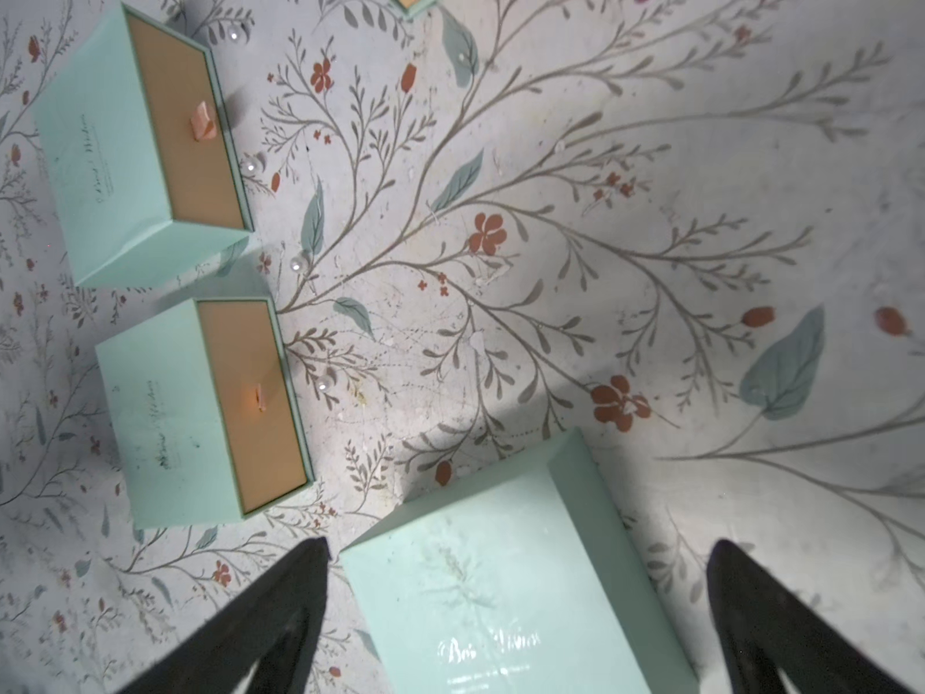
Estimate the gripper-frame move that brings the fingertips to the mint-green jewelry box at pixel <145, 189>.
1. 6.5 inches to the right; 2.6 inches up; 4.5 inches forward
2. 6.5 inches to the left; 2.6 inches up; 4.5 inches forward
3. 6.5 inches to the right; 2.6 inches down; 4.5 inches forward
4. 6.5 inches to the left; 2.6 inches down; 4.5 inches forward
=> 2.
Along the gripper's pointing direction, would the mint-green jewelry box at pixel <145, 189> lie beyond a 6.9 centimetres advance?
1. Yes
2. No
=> 1.
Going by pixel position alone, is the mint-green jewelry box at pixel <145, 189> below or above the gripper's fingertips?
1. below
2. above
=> 2.
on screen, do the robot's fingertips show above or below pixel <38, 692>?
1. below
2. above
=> 2.
